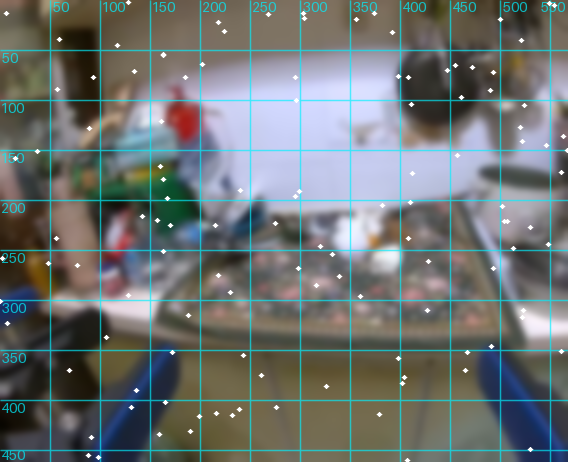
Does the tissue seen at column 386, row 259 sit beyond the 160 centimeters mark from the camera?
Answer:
Nope.
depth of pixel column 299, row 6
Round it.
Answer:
Around 88 centimeters.
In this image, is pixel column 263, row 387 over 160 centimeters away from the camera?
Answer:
Nope.
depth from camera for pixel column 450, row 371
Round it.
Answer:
Around 58 centimeters.
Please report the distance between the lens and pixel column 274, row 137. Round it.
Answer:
Around 106 centimeters.
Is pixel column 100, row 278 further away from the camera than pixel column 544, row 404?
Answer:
Yep.
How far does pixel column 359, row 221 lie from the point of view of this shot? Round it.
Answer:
Around 100 centimeters.
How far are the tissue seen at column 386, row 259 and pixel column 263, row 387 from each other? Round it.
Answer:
Around 41 centimeters.
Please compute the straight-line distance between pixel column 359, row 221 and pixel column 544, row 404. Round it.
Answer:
Around 95 centimeters.
